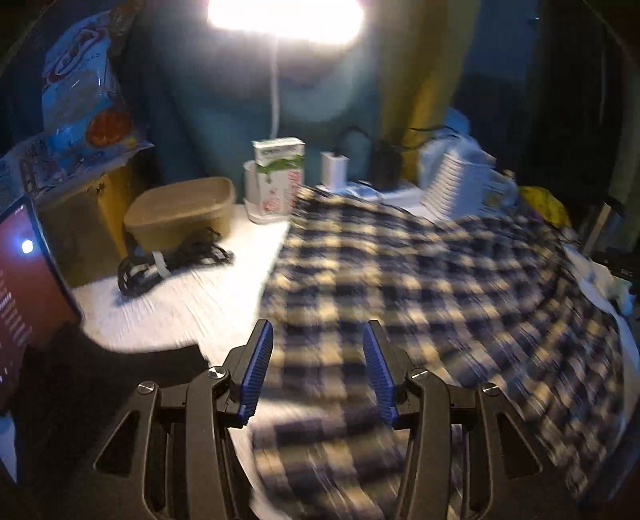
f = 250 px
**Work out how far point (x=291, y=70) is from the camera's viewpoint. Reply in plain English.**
Close to 24.4 centimeters.

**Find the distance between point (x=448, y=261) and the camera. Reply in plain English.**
Roughly 28.0 centimeters from the viewpoint.

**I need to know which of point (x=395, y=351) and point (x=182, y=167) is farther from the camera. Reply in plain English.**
It's point (x=182, y=167).

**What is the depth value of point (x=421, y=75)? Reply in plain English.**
The camera is 27.7 centimeters from point (x=421, y=75).

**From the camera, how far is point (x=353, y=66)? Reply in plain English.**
Around 24.0 centimeters.

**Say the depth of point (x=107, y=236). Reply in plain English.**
It's about 22.0 centimeters away.

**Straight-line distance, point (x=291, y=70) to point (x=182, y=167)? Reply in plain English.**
That's roughly 23.4 centimeters.

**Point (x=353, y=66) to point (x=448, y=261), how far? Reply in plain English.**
It's about 28.2 centimeters.

